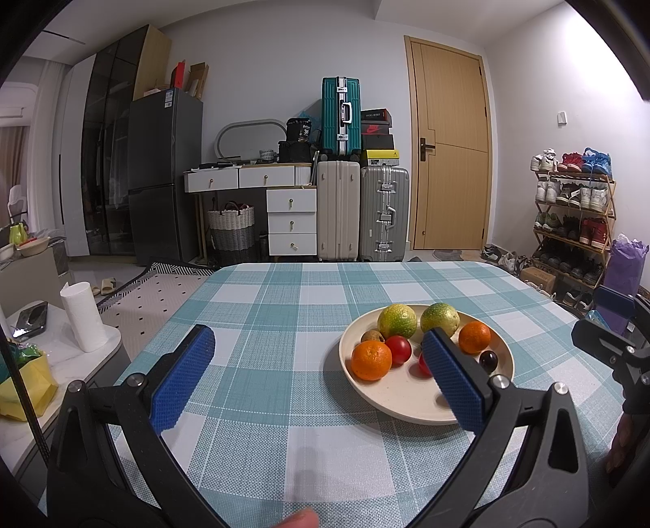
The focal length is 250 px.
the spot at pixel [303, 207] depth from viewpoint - 1671 mm
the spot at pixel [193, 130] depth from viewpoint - 1749 mm
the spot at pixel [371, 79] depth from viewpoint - 1800 mm
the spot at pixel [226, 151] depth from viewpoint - 1951 mm
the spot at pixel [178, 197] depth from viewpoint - 1633 mm
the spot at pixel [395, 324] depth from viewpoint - 257 mm
